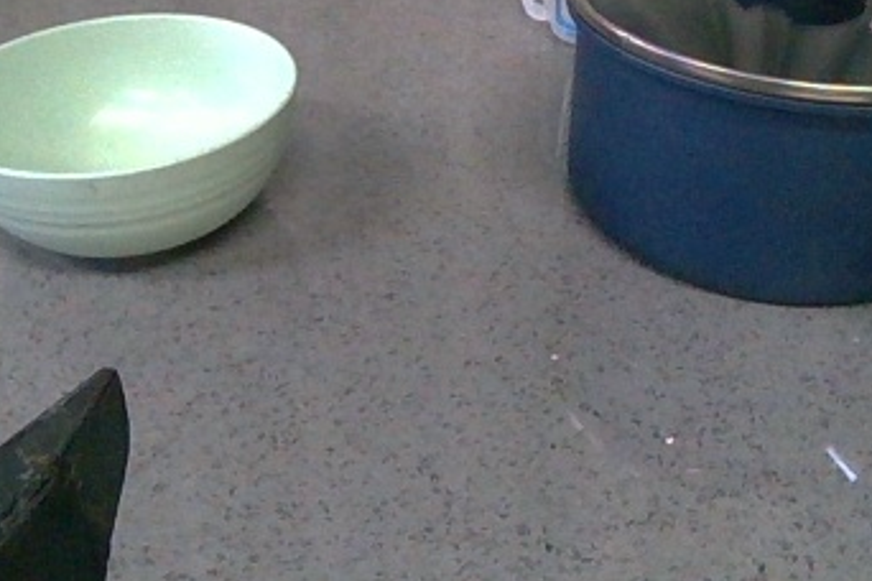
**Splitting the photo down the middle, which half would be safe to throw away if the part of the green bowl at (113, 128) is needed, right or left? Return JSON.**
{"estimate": "right"}

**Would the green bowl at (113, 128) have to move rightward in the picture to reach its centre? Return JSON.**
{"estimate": "yes"}

